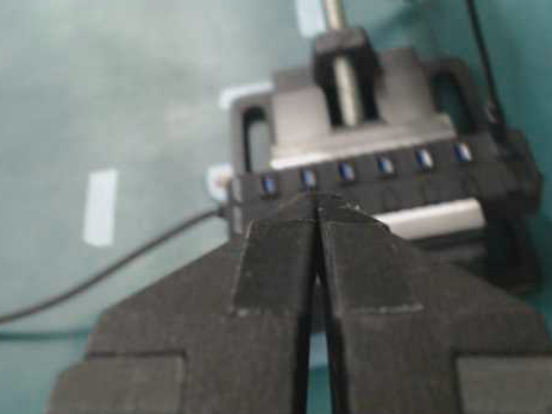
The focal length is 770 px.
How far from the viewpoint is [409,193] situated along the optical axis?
39.3cm

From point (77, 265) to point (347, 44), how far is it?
214 mm

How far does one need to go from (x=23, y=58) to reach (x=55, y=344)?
268 mm

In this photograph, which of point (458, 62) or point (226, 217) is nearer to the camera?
point (226, 217)

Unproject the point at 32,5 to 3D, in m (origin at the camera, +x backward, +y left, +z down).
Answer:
(-0.657, 0.205, -0.170)

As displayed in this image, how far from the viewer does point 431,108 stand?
0.466 metres

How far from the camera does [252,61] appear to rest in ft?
1.851

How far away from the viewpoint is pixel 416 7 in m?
0.572

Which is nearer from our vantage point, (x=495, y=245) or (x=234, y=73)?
(x=495, y=245)

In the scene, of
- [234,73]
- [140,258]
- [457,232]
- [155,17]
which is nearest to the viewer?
[457,232]

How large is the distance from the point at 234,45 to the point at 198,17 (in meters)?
0.051

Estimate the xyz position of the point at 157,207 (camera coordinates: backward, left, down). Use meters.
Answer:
(-0.492, 0.075, 0.000)

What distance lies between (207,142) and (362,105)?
0.117 metres

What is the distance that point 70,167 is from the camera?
20.81 inches

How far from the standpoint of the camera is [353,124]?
446 mm

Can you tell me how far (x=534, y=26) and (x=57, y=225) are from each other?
352 millimetres

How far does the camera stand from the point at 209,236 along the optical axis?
47.0 cm

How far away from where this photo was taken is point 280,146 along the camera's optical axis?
1.412ft

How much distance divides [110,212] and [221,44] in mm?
165

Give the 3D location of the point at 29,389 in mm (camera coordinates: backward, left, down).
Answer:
(-425, 133, 99)

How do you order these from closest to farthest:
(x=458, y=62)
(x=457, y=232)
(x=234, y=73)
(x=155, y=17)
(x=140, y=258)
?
(x=457, y=232) → (x=140, y=258) → (x=458, y=62) → (x=234, y=73) → (x=155, y=17)

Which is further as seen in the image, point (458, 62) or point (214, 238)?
point (458, 62)

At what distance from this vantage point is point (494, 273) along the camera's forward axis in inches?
16.20
